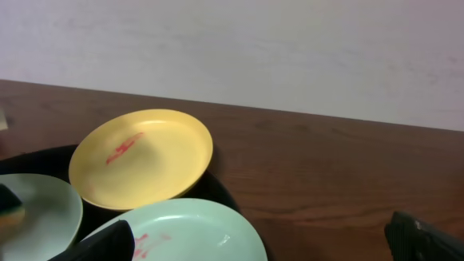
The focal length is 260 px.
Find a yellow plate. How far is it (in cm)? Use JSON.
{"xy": [142, 158], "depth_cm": 36.1}
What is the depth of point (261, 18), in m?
0.523
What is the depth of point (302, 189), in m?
0.381
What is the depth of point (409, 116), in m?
0.625
